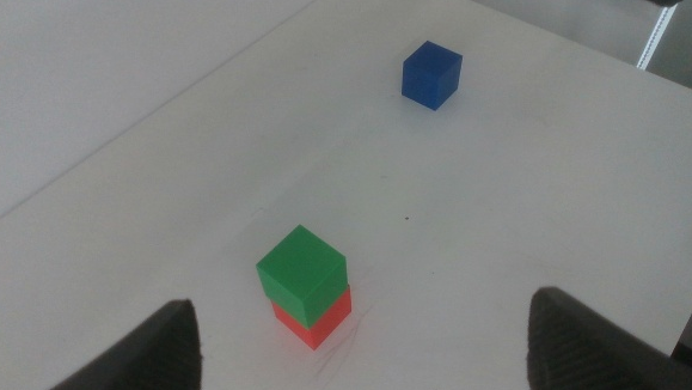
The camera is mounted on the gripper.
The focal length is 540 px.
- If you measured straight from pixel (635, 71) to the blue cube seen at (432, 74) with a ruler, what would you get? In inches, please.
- 10.4 inches
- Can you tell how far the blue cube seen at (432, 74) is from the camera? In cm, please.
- 63.1 centimeters
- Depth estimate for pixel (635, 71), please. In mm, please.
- 673 millimeters
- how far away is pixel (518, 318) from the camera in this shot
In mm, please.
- 490 millimeters
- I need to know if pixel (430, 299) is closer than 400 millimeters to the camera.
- no
